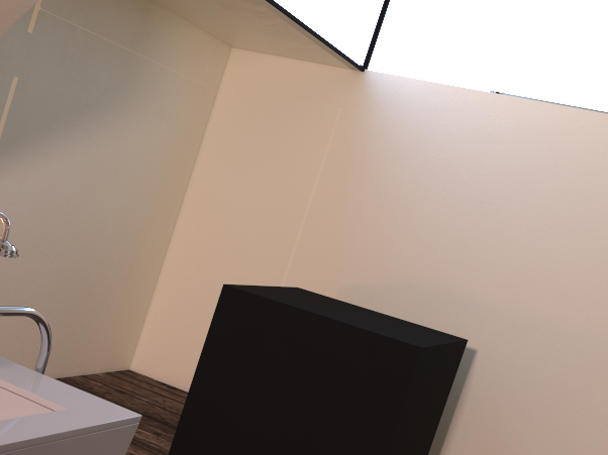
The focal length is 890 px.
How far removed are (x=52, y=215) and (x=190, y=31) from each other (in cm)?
125

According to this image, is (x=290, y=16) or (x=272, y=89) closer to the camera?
(x=290, y=16)

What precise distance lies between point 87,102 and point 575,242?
234 cm

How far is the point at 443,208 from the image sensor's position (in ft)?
14.7

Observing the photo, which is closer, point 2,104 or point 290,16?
point 2,104

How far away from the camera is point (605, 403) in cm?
413

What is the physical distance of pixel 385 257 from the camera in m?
4.56

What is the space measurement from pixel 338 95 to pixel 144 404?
74.4 inches

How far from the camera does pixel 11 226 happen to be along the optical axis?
381 centimetres

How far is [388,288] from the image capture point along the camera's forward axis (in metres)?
4.54

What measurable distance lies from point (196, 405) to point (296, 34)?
5.76 feet

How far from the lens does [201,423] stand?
3646mm

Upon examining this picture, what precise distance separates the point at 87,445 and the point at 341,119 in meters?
3.25

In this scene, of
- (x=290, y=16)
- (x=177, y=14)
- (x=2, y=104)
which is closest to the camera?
(x=2, y=104)

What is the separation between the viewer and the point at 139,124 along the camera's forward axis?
14.6 ft

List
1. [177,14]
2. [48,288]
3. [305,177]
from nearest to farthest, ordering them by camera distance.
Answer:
[48,288], [177,14], [305,177]

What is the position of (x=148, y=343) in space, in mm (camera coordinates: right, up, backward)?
(-884, -662, -5045)

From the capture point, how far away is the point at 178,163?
4.87 meters

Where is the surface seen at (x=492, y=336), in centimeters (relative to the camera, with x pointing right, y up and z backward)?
(90, -52, -434)

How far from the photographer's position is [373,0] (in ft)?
15.4

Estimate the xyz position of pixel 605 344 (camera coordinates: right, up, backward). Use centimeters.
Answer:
(137, -53, -414)

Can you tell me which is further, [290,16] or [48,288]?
[48,288]

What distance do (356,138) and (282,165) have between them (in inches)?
17.0
